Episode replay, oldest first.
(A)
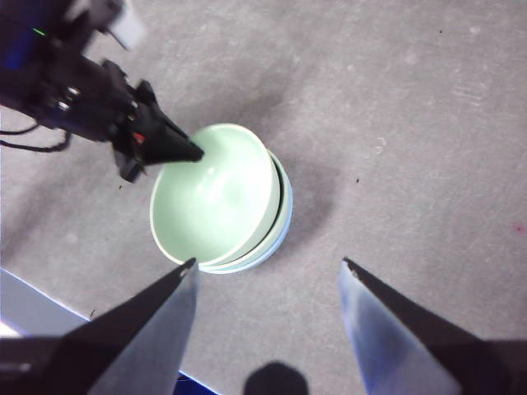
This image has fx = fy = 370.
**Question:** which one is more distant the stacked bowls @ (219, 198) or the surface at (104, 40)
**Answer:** surface at (104, 40)

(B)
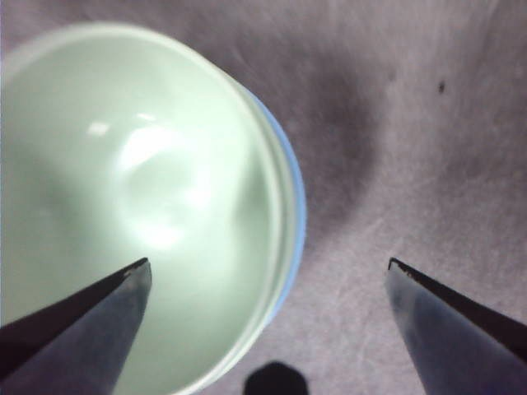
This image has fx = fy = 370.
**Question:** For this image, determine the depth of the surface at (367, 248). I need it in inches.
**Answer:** 7.6

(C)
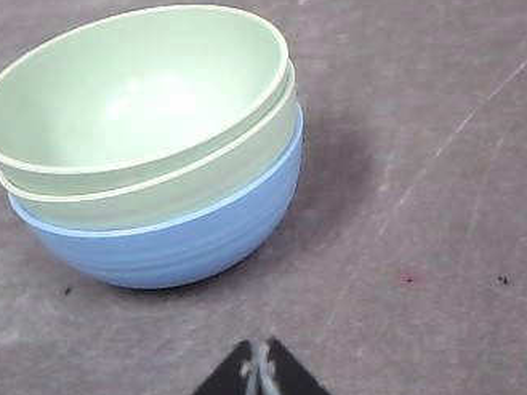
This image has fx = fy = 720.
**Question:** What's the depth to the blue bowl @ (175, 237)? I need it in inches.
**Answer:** 10.9

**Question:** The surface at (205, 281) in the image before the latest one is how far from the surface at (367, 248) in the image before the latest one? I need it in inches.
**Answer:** 3.4

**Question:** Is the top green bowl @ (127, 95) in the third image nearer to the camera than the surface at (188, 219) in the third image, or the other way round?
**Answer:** surface at (188, 219) in the third image

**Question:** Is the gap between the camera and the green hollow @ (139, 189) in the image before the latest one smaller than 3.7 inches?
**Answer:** no

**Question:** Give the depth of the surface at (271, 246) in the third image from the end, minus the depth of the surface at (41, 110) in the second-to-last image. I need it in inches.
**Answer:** 7.4

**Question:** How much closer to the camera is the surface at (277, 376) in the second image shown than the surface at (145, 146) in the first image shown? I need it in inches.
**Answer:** 4.9

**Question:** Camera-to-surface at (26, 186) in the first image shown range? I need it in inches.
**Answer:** 20.5

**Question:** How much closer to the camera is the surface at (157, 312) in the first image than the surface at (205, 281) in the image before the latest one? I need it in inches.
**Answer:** 3.9

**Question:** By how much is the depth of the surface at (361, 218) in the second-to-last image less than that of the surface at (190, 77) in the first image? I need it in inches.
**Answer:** 13.8

